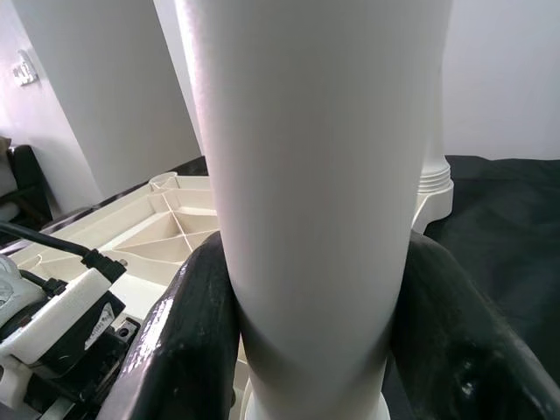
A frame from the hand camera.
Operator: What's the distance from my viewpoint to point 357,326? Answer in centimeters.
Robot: About 6.3 cm.
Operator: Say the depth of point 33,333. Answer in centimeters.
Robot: About 14.0 cm.
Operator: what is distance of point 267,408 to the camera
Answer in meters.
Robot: About 0.078 m.
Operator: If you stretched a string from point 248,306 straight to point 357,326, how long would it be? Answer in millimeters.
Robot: About 20 mm.
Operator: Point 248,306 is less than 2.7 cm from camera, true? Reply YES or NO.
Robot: NO.
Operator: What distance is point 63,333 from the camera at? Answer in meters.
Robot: About 0.146 m.
